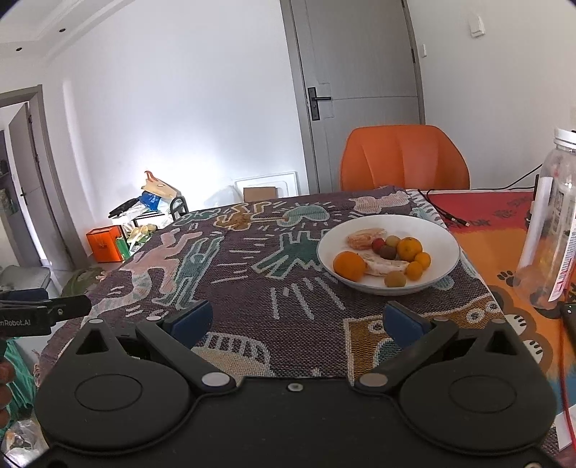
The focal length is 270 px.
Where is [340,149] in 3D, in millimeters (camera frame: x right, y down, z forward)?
(306, -613, 1786)

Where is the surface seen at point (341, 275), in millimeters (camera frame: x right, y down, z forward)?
(59, 49, 341)

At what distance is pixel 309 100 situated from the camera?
5.418 feet

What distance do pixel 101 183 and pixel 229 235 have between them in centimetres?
233.6

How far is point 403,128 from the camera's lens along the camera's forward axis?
889mm

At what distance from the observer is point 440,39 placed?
1032 mm

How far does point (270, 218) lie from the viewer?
613 mm

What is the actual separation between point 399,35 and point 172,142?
1868mm

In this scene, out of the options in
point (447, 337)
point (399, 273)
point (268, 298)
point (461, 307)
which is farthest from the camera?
point (268, 298)

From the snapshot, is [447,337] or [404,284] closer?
[447,337]

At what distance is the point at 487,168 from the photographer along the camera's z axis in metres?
0.969

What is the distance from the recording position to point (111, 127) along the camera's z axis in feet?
5.899

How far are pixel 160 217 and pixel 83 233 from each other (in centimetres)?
121.2

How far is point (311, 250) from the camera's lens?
0.451m

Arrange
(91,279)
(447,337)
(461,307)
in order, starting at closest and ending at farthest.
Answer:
(447,337) → (461,307) → (91,279)

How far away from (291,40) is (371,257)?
174.2 cm

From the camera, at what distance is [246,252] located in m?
0.486

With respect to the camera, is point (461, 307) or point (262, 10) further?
point (262, 10)

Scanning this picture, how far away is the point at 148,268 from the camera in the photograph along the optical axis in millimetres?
473

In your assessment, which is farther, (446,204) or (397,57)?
(397,57)

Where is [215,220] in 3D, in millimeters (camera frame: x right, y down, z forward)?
(-204, -46, 661)

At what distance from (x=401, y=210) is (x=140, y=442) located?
0.574 metres

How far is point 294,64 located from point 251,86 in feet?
1.100
